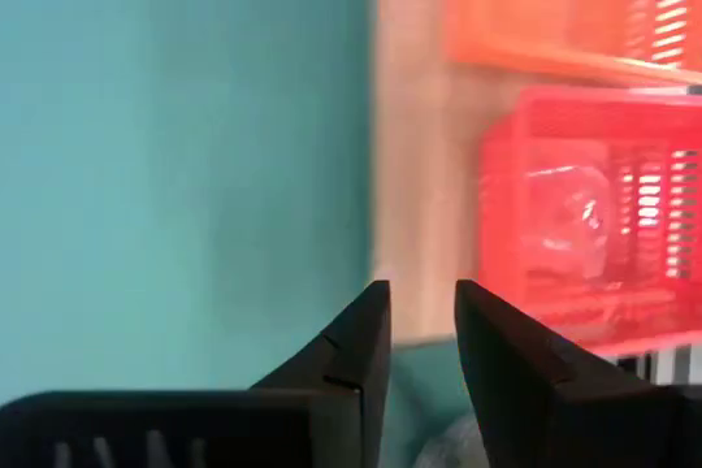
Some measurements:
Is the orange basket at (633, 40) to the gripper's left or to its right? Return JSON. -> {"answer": "right"}
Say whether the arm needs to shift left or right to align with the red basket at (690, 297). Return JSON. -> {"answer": "right"}
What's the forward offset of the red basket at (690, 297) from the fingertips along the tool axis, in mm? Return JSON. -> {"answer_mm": 122}
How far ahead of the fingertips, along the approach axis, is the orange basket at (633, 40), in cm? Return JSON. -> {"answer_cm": 17.2}
